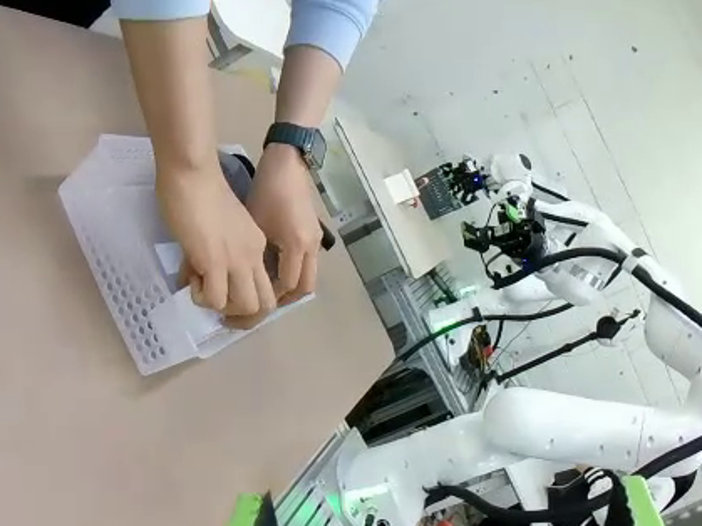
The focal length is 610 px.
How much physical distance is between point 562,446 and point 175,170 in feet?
2.27

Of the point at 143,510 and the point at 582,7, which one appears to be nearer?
the point at 143,510

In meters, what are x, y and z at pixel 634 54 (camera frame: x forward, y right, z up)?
(2.979, 1.536, 1.187)

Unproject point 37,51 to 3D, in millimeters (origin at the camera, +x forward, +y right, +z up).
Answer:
(564, -335, 230)

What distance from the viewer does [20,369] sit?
1.316 feet

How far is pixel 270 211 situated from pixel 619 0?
124.34 inches

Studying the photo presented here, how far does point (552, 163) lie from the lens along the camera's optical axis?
3220mm

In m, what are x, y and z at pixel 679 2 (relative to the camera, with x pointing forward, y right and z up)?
(2.843, 1.794, 1.506)

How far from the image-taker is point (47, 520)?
1.175 ft

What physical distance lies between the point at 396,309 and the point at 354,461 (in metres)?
1.07

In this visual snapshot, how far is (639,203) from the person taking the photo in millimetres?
3072

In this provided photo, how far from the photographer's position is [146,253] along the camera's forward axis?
488 mm

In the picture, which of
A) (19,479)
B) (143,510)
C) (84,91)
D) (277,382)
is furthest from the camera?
(277,382)

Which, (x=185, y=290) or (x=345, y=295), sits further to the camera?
(x=345, y=295)

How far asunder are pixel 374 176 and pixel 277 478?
4.937ft

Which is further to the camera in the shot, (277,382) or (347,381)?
(347,381)

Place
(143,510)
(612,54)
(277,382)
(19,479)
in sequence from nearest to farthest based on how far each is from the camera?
(19,479) < (143,510) < (277,382) < (612,54)

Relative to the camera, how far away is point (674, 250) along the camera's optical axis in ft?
9.94

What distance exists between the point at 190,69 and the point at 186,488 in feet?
1.15

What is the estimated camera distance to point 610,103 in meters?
3.06

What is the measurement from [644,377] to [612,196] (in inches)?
41.56

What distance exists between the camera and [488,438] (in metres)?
0.91

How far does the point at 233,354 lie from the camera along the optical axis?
0.67 metres
